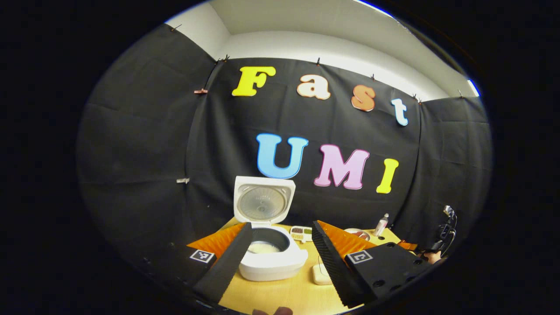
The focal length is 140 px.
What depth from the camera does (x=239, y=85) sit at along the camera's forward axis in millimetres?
867

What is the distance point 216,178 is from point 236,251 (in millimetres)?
918

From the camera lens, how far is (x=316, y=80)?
2.793ft

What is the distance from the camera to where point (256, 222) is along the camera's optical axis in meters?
0.558

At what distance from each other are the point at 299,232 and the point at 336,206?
0.322 meters

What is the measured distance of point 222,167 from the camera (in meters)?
0.898

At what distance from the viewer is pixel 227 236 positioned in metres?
0.105

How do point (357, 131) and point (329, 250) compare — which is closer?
point (329, 250)

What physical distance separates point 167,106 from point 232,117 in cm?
46.6

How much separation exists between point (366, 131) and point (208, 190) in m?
1.216

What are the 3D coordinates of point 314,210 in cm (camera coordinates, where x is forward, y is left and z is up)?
(87.8, -23.4, -38.5)

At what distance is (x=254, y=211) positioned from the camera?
55.9 centimetres

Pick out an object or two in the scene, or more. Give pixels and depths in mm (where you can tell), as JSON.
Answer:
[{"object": "pot", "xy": [262, 248], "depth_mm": 494}, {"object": "white rice cooker", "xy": [273, 262], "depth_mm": 305}, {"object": "small white dish", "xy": [321, 274]}]

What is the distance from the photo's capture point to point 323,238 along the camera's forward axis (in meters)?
0.103

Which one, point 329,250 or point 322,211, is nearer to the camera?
point 329,250

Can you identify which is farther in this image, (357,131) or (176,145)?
(357,131)

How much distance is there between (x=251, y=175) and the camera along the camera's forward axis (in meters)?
0.902

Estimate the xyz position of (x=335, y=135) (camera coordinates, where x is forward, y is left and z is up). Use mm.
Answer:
(854, -360, 186)
